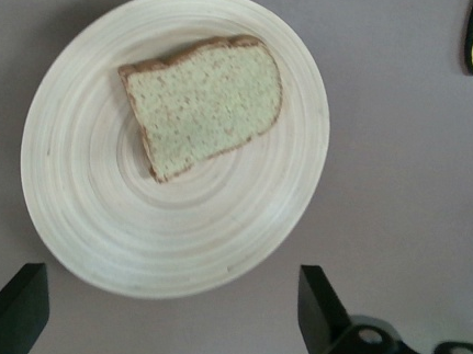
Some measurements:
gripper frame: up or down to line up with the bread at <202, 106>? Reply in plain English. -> In the gripper's frame, the vertical direction toward the bread at <202, 106> is up.
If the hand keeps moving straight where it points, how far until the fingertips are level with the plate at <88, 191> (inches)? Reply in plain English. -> Along the gripper's pointing direction, the plate at <88, 191> lies ahead of the fingertips by 8.9 inches.
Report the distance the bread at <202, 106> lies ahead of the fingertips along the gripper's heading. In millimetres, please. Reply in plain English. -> In the gripper's forward direction, the gap from the tips to the bread at <202, 106> measures 235 millimetres.
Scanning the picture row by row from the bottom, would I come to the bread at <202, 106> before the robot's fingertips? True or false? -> False.
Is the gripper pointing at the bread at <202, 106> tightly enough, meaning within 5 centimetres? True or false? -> False
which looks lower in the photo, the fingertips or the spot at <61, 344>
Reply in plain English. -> In the photo, the spot at <61, 344> appears lower than the fingertips.
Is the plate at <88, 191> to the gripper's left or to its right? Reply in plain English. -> Relative to my fingers, the plate at <88, 191> is on my left.
